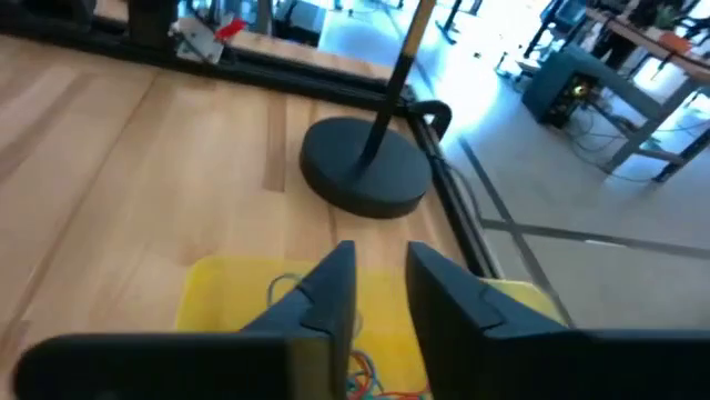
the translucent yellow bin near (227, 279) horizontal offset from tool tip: 88 millimeters left
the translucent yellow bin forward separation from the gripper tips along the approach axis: 96 millimeters
